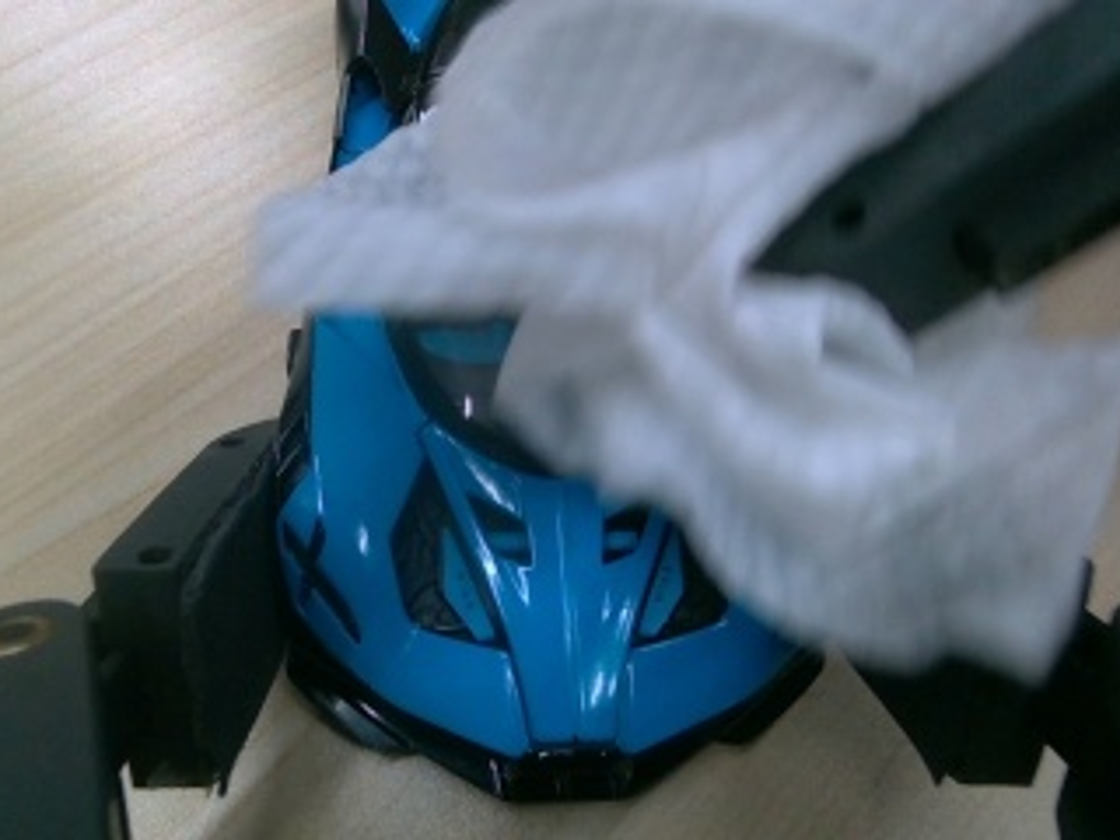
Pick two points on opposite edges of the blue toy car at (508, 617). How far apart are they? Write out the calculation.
Physical size ~ 5.6 cm
Edges: (290, 380), (652, 774)
Size in pixels = sqrt((652 - 290)**2 + (774 - 380)**2) = 535 px
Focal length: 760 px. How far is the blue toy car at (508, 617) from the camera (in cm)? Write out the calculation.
Depth = focal length * physical size / size in pixels = 760 * 5.6 / 535 = 8.0 cm
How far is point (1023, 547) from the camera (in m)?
0.061
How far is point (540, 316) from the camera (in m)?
0.060
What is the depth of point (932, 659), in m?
0.069
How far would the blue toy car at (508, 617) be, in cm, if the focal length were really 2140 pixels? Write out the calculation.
Depth = focal length * physical size / size in pixels = 2140 * 5.6 / 535 = 22.4 cm
